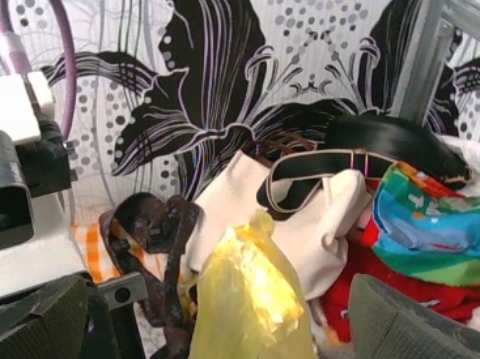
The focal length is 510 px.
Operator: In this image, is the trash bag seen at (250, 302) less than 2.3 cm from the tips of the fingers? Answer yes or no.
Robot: yes
